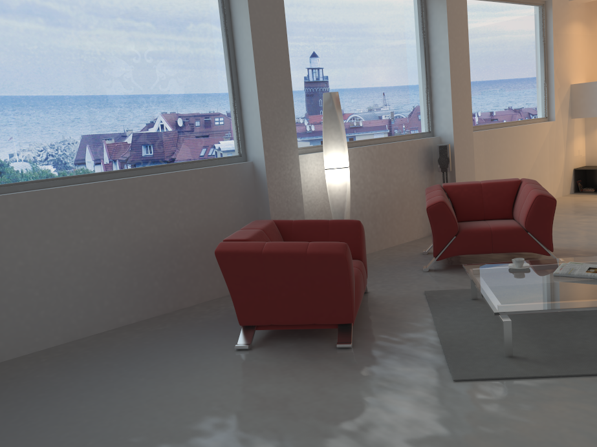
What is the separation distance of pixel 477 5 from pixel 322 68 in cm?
292

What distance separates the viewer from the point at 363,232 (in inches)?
185

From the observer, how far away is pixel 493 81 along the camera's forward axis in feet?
26.0

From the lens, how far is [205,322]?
15.3 feet

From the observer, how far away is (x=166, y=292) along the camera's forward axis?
4984 mm

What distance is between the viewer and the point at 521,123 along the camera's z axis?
8.37 meters

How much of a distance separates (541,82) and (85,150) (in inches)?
274

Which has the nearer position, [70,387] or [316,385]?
[316,385]

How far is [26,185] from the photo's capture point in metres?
4.33

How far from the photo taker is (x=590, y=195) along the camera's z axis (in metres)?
8.89

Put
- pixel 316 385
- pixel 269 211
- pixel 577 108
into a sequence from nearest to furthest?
pixel 316 385 < pixel 269 211 < pixel 577 108

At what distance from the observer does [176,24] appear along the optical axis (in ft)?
16.4

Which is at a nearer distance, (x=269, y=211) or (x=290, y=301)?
(x=290, y=301)

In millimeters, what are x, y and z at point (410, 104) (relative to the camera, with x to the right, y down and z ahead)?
(1353, -1443, 6902)

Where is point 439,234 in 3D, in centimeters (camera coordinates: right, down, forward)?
(132, 11, 536)

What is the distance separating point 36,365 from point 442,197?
373 cm

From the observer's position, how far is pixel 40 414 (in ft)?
10.9

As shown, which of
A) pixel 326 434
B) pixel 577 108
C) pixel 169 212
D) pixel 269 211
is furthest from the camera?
pixel 577 108

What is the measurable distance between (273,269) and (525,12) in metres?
6.54

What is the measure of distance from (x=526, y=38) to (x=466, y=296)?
5369 mm

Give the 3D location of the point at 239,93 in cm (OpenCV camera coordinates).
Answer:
(-55, -123, 539)

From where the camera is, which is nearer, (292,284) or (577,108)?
(292,284)

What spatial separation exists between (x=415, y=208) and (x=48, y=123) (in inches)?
165
